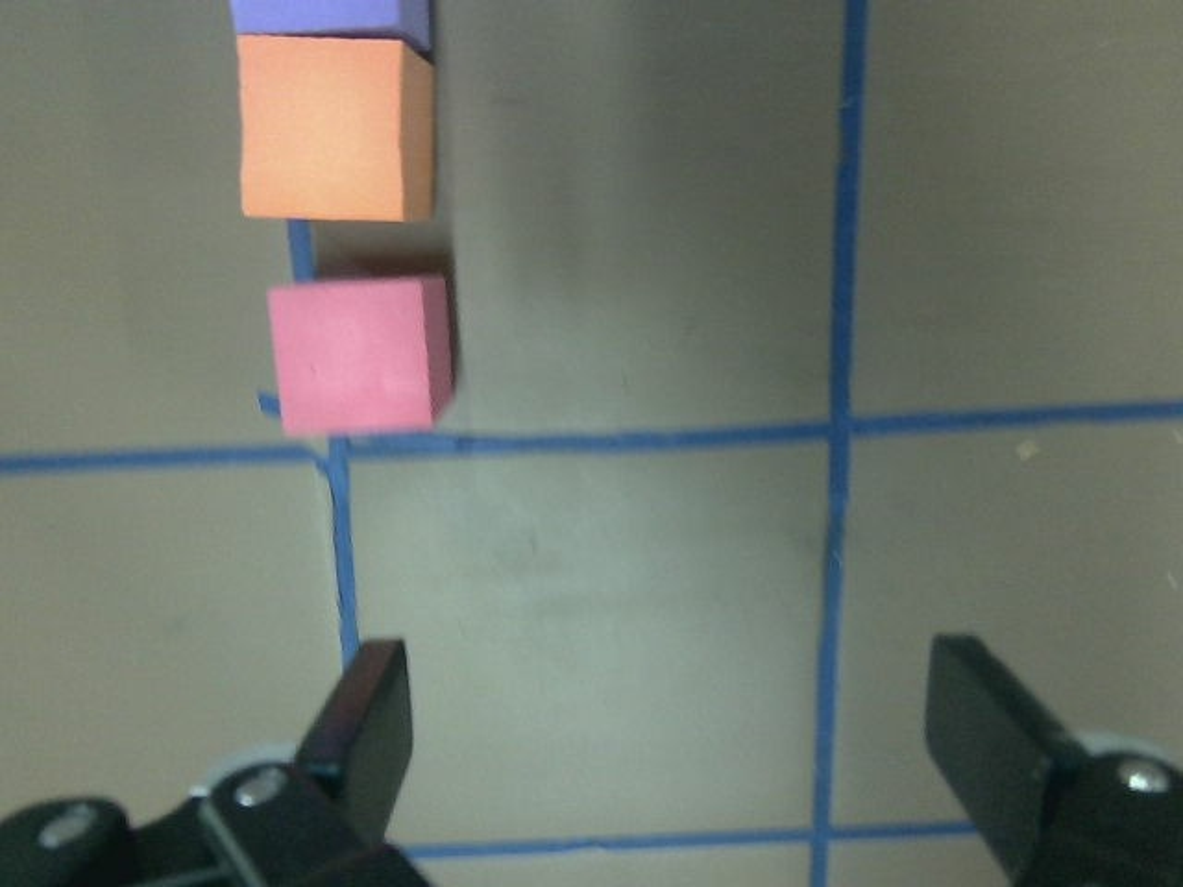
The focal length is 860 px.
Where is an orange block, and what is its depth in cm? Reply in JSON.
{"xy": [339, 111], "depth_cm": 34.0}
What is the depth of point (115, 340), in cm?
40.7
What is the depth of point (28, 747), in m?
0.45
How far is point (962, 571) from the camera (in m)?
0.46
